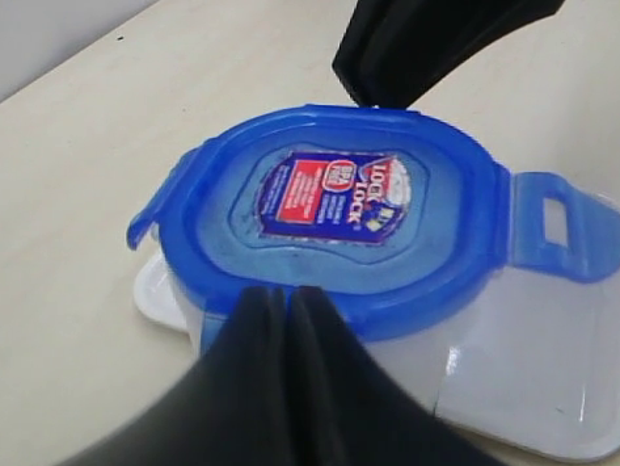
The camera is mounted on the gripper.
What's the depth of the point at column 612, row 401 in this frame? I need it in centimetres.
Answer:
Approximately 31.1 centimetres.
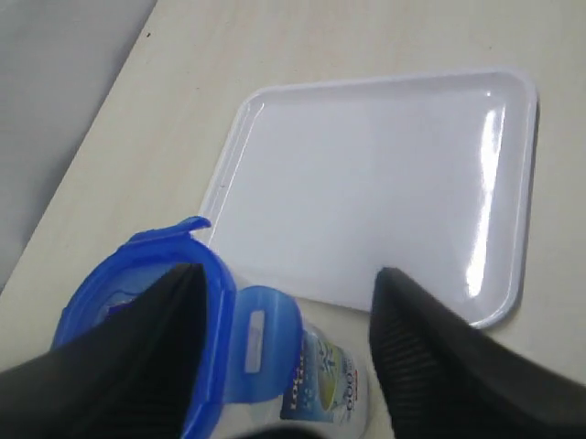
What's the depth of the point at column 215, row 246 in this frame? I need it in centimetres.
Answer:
Approximately 39.3 centimetres.
